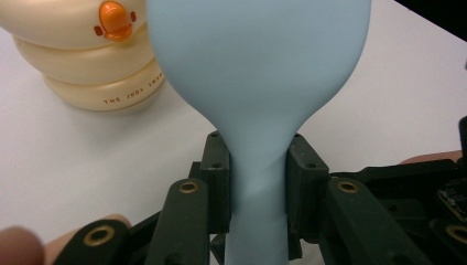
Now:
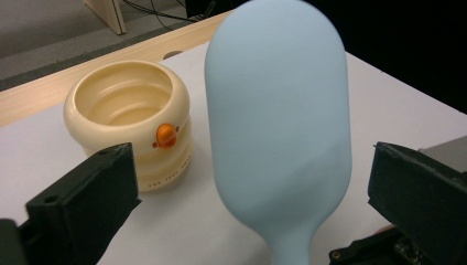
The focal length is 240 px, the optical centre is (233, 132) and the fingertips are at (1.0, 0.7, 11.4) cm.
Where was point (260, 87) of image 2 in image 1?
out of view
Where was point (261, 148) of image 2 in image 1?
out of view
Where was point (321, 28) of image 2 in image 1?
out of view
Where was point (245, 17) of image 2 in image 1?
out of view
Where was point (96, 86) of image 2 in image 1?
out of view
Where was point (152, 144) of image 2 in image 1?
[94, 27]
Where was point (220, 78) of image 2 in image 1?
out of view
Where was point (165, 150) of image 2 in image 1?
[121, 50]
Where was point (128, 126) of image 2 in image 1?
[61, 0]
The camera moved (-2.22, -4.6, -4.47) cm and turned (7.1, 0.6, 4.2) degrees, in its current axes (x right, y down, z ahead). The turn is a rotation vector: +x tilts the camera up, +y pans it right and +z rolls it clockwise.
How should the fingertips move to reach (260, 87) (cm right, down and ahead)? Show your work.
Same point in image 1: out of view, so can't triangulate
Estimated depth ≈ 11.3 cm
Right of the camera = (x - centre x) * depth / focal length = (260 - 233) * 11.3 / 240 = 1.3 cm
Down from the camera = (y - centre y) * depth / focal length = (87 - 132) * 11.3 / 240 = -2.1 cm
Offset = (right, down, depth) - fingertips = (1.3, -2.1, 11.3) - (1.0, 0.7, 11.4) = (0.3, -2.8, -0.1) cm
Between the fingers? no
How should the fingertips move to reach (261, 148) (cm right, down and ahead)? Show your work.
Same point in image 1: out of view, so can't triangulate
Estimated depth ≈ 11.8 cm
Right of the camera = (x - centre x) * depth / focal length = (261 - 233) * 11.8 / 240 = 1.4 cm
Down from the camera = (y - centre y) * depth / focal length = (148 - 132) * 11.8 / 240 = 0.8 cm
Offset = (right, down, depth) - fingertips = (1.4, 0.8, 11.8) - (1.0, 0.7, 11.4) = (0.4, 0.1, 0.4) cm
Between the fingers? yes
